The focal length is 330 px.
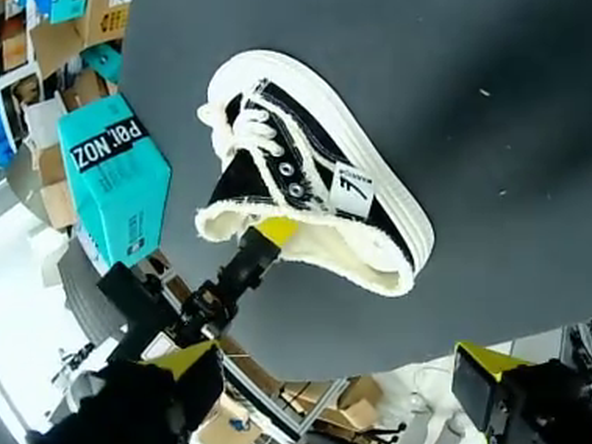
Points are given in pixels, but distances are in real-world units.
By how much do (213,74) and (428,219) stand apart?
28.7 centimetres

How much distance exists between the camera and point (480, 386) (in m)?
0.07

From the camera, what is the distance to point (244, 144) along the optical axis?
24.2cm

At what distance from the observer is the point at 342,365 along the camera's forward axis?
0.49 metres

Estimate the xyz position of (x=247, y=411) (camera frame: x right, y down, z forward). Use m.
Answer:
(-0.246, 0.874, 1.332)

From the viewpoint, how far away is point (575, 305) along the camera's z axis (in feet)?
0.65

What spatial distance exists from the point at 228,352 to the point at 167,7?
1348mm

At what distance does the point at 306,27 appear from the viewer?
0.805 ft

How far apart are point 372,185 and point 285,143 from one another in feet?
0.24

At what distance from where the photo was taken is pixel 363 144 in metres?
0.26

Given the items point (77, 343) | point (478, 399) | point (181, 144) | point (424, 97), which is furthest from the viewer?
point (77, 343)

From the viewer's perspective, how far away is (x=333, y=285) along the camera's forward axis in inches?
15.73

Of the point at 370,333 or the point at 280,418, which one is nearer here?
the point at 370,333

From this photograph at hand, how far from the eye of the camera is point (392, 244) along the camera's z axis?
9.41 inches

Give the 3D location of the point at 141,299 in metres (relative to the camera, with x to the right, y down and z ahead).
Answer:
(-0.123, 0.060, 0.233)

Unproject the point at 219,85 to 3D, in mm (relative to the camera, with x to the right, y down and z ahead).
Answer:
(-73, -125, 280)

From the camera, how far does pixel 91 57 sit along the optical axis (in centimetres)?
140.2

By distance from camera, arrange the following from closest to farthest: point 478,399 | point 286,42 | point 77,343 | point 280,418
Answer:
point 478,399, point 286,42, point 280,418, point 77,343

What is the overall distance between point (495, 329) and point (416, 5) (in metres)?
0.30

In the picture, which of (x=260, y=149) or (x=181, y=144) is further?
(x=181, y=144)

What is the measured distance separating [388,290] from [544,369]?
210 millimetres

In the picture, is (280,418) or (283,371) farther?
(280,418)

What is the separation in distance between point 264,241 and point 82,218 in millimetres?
723
